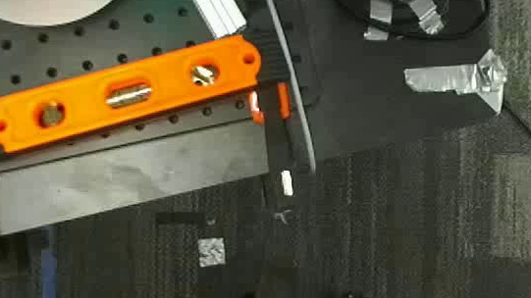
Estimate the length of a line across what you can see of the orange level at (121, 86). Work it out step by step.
Physical size ≈ 4.1 cm
Edges: (116, 67), (130, 121)
Size in pixels = √((130 - 116)² + (121 - 67)²) = 56 px
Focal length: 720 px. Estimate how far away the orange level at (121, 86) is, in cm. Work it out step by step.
Distance from the camera = focal length · physical size / size in pixels = 720 · 4.1 / 56 = 52.7 cm
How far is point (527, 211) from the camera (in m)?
1.51
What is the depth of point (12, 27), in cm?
52.8
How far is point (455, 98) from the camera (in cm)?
60.9
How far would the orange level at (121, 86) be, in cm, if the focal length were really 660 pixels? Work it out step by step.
Distance from the camera = focal length · physical size / size in pixels = 660 · 4.1 / 56 = 48.3 cm
